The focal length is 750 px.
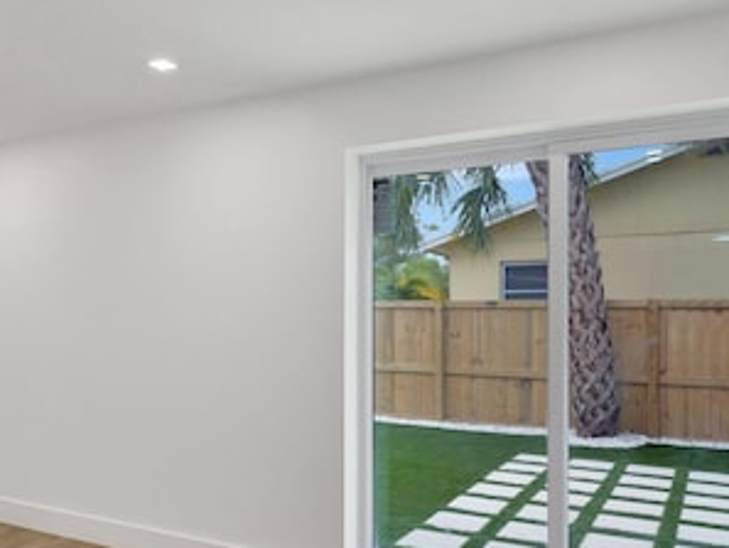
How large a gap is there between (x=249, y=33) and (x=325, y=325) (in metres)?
1.37

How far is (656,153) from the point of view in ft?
10.6

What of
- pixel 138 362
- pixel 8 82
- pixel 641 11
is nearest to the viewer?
pixel 641 11

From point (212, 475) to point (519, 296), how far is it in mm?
1782

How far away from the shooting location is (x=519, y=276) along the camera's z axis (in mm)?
3447

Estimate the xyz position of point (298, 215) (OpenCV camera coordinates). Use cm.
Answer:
(-34, -28, 367)

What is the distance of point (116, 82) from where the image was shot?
3475 millimetres

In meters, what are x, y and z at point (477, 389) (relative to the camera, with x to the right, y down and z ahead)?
(0.50, 0.54, 3.54)

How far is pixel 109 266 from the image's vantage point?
4.18 metres

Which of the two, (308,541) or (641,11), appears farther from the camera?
(308,541)

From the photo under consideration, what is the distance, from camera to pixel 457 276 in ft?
11.8

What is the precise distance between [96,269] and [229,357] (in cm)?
106

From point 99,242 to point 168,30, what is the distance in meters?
1.73

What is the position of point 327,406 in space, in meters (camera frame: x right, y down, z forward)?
(-0.19, 0.63, 3.56)

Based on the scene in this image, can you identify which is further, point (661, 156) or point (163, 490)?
point (163, 490)

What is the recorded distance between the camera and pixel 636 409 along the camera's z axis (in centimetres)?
322

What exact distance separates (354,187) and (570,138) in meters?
0.98

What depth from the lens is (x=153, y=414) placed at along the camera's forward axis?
13.1 feet

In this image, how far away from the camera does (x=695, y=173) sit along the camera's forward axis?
3.16 meters

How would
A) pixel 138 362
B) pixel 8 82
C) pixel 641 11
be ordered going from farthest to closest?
1. pixel 138 362
2. pixel 8 82
3. pixel 641 11

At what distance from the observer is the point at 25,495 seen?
4.40 meters

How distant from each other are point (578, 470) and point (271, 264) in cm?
168

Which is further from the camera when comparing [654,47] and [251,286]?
[251,286]
